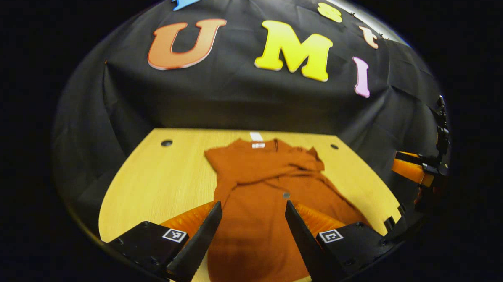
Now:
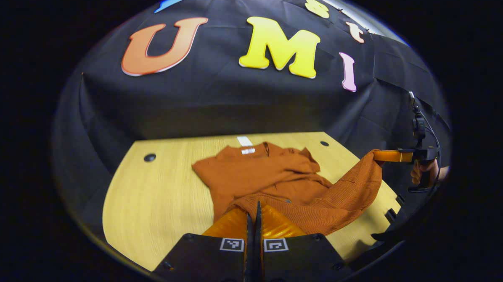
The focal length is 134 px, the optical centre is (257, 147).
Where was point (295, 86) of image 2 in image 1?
[308, 88]
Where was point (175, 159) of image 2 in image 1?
[189, 146]
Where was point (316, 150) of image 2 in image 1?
[324, 151]
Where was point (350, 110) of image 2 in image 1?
[363, 116]
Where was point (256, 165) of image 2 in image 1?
[264, 158]
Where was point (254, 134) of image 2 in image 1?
[266, 132]
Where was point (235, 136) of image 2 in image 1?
[248, 131]
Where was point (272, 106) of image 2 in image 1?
[285, 106]
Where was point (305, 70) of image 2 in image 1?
[317, 73]
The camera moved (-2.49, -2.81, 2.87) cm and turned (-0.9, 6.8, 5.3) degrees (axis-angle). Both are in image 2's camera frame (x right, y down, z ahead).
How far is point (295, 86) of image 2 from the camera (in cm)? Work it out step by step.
Match in image 1: (308, 88)
Lens distortion: too large to triangulate
Depth by eye ~ 47.7 cm
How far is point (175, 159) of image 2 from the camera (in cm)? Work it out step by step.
Match in image 1: (189, 146)
Lens distortion: too large to triangulate
Depth by eye ~ 38.7 cm
